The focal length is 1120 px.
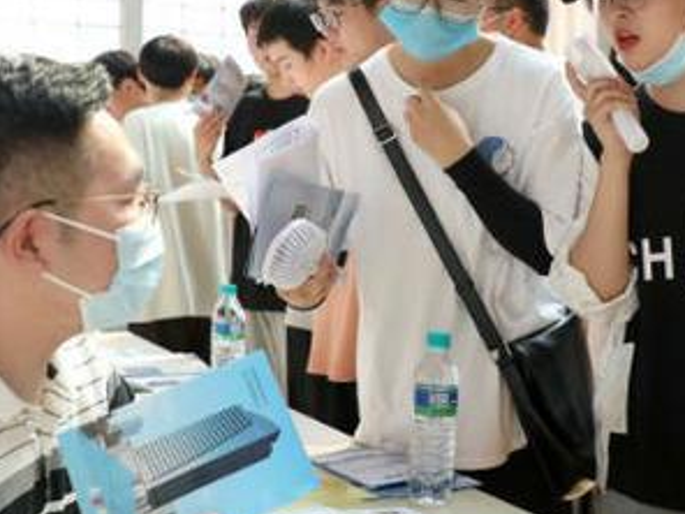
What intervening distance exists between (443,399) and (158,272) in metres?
0.58

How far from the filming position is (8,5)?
1361cm

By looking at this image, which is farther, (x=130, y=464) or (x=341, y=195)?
(x=341, y=195)

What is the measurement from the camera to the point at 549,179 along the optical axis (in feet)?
6.21

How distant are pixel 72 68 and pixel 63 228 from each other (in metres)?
0.19

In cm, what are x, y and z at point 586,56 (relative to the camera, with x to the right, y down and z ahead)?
(39, -32, 173)

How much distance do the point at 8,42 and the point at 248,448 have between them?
1329cm

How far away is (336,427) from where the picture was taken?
8.63 feet

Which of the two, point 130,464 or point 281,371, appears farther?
point 281,371

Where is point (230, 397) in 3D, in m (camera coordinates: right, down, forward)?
(-0.13, 0.16, 1.33)

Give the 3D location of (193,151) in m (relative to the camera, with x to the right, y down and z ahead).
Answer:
(-0.55, -0.39, 4.14)

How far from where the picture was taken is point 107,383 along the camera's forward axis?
5.20 feet

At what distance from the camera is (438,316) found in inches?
74.8

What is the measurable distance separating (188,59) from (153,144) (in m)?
0.38

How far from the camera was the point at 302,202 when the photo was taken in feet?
6.37

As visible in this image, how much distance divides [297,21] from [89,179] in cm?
192

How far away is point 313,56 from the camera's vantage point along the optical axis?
10.2ft

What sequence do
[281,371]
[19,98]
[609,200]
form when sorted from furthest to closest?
[281,371]
[609,200]
[19,98]

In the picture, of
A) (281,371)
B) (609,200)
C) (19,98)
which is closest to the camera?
(19,98)

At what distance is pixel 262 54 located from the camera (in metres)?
3.29

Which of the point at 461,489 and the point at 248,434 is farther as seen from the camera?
the point at 461,489

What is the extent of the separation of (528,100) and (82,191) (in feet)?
2.96

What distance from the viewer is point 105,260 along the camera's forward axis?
1.32 meters
